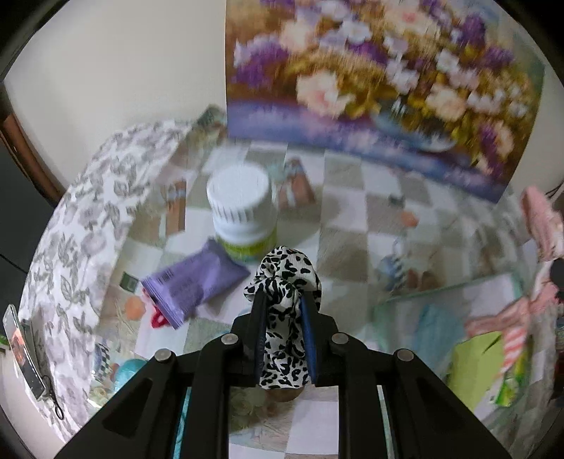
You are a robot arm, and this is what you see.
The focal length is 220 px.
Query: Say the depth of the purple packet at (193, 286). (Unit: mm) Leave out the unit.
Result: 198
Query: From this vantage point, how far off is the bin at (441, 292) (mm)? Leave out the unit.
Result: 213
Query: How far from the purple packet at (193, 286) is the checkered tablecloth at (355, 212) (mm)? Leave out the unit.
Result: 216
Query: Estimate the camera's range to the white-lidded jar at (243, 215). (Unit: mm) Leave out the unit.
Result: 155
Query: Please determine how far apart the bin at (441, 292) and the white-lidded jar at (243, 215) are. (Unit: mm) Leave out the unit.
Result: 252
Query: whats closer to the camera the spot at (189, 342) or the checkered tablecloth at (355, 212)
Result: spot at (189, 342)
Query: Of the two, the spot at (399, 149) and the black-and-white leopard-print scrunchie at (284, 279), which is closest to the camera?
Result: black-and-white leopard-print scrunchie at (284, 279)
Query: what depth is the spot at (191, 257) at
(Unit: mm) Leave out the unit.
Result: 210
